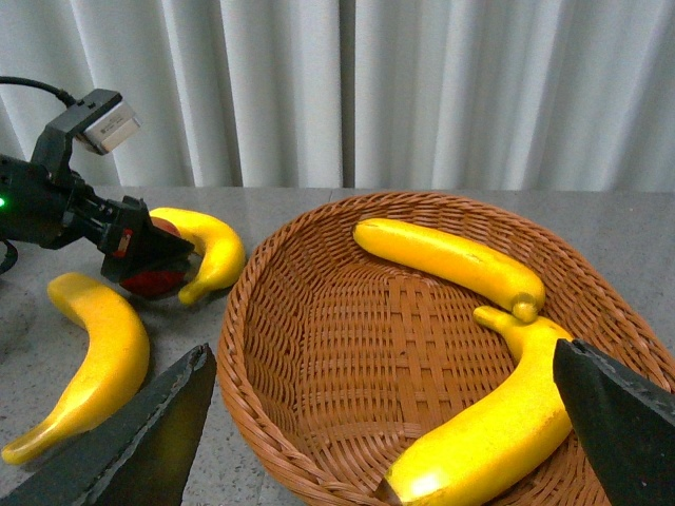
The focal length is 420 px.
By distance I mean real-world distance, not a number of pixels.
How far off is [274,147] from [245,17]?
0.174 m

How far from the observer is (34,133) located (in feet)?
2.031

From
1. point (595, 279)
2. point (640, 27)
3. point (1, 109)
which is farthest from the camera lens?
point (1, 109)

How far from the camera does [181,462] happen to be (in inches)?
3.39

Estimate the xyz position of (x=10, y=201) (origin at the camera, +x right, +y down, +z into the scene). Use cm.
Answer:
(-21.0, -3.6, 26.7)

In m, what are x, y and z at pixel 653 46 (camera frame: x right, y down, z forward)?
(0.388, -0.260, 0.513)

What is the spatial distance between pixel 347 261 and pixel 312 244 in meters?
0.044

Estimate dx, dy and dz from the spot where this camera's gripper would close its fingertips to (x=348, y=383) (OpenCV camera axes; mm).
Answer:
(-1, 62, 183)

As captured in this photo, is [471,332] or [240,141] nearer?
[471,332]

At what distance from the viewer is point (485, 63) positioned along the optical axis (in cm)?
56.5

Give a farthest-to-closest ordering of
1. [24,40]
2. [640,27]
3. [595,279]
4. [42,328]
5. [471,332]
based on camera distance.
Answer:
[24,40]
[640,27]
[42,328]
[471,332]
[595,279]

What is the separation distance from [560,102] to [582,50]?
68mm

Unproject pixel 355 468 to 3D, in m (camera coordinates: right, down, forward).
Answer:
(0.010, 0.116, 0.230)

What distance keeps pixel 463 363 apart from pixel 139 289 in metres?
0.280

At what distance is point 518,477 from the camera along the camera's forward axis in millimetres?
199

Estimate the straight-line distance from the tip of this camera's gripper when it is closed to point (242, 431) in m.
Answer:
0.119

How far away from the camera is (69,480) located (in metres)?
0.060

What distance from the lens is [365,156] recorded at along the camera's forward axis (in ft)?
2.055

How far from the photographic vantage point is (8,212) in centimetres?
26.8

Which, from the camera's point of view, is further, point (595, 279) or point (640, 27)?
point (640, 27)

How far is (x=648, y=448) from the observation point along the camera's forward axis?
0.245 ft

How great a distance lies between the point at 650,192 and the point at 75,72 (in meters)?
0.851

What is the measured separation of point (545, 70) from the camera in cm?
53.7

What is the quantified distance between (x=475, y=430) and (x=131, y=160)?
24.41 inches

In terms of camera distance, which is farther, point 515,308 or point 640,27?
point 640,27

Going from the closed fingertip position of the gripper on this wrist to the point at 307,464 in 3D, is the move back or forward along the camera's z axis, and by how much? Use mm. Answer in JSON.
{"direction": "forward", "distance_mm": 73}

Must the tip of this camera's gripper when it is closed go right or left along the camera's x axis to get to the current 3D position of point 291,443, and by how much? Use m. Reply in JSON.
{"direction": "left", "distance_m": 0.028}
